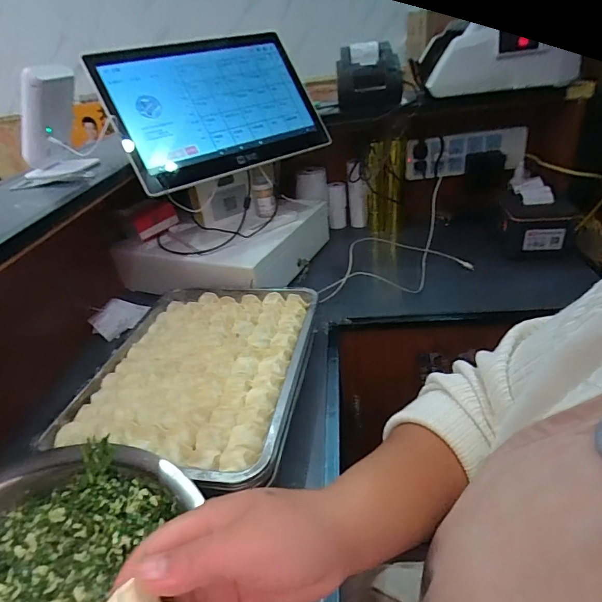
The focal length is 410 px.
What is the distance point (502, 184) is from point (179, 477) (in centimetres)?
98.0

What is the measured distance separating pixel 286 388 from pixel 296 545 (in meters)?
0.31

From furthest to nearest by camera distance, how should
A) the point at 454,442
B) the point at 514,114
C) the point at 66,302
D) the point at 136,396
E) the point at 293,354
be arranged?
the point at 514,114 → the point at 66,302 → the point at 293,354 → the point at 136,396 → the point at 454,442

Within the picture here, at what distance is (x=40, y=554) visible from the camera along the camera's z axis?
1.180ft

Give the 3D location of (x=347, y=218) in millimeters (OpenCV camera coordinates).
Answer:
(122, -218, 1090)

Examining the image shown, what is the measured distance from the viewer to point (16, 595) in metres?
0.33

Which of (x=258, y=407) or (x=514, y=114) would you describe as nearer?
(x=258, y=407)

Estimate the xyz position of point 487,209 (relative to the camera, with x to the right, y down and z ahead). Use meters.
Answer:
(0.468, -0.230, 1.042)

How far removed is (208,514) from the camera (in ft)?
0.72

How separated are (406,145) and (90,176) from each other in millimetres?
704

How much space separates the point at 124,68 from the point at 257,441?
0.62 meters

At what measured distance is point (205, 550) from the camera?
0.655 feet

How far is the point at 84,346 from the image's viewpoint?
2.448 ft

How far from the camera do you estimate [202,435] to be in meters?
0.48

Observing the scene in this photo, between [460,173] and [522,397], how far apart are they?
2.941 ft

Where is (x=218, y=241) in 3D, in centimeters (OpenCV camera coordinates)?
(-16.2, -11.8, 81.5)

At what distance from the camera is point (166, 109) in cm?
69.4

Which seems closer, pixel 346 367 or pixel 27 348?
pixel 27 348

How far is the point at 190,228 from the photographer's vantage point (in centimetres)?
88.3

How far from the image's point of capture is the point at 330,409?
59.2 cm

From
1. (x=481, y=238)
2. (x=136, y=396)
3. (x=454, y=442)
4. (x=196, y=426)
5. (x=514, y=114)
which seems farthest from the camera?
(x=481, y=238)

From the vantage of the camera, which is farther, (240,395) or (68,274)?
(68,274)

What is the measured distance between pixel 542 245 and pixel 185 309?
707 millimetres
